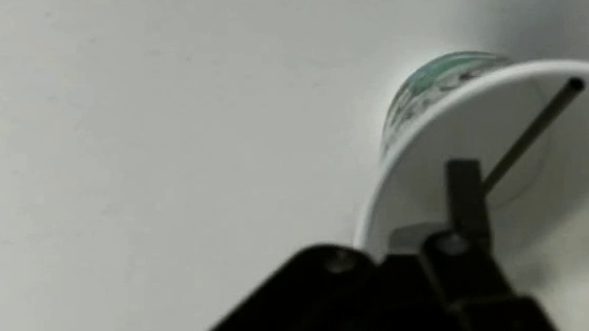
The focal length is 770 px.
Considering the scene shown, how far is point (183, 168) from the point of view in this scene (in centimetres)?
28.2

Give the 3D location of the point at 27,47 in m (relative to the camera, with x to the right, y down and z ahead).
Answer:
(-0.087, -0.040, 0.271)

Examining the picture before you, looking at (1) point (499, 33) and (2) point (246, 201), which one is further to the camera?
(2) point (246, 201)

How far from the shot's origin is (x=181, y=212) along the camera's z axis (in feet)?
0.94

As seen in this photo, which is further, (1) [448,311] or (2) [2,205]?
(2) [2,205]

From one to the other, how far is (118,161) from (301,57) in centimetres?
7.4

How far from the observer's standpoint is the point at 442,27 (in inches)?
10.35

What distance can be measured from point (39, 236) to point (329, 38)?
0.12 metres

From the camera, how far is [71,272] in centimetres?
29.4

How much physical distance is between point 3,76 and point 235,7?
8.1 centimetres

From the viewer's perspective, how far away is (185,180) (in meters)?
0.28

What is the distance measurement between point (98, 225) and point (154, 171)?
28mm

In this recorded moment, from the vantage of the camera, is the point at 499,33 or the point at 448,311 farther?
the point at 499,33

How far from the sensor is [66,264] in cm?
29.3

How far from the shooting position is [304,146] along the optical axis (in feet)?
0.91

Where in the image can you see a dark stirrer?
(532, 137)

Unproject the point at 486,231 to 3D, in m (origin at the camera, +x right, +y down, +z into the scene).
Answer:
(0.033, 0.012, 0.131)

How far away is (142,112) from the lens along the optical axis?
276 mm
